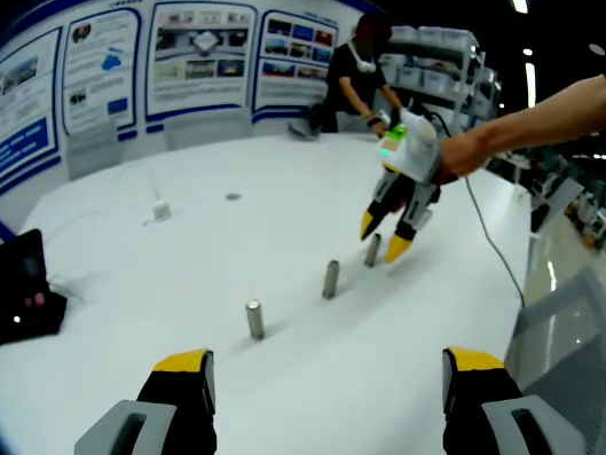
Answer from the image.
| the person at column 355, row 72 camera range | 49.9 in |
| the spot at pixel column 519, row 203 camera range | 32.2 in |
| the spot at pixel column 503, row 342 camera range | 9.2 in |
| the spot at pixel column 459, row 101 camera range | 64.2 in |
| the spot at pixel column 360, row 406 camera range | 7.3 in |
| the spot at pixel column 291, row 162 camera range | 31.6 in |
